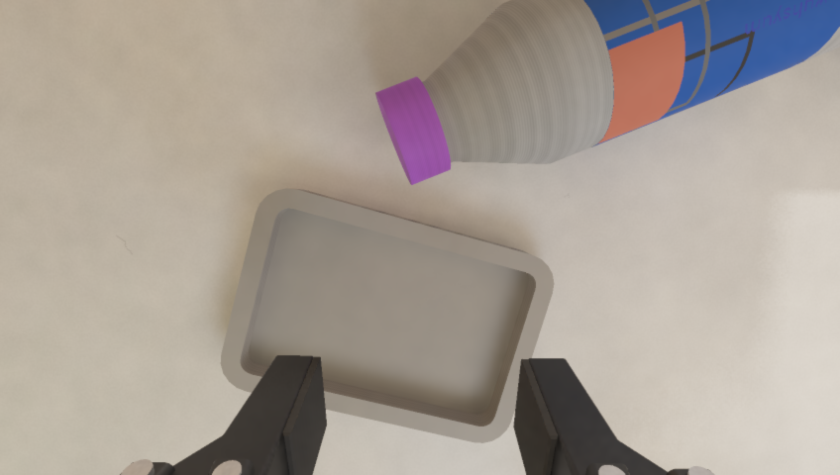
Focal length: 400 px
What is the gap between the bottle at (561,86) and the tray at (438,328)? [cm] 1.5 centimetres.
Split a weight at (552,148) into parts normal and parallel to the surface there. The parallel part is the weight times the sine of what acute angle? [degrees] 61°.
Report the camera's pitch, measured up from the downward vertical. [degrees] 8°.
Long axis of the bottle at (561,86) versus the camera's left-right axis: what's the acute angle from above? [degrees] 22°.
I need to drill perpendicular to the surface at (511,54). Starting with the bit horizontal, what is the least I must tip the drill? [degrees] 61°.
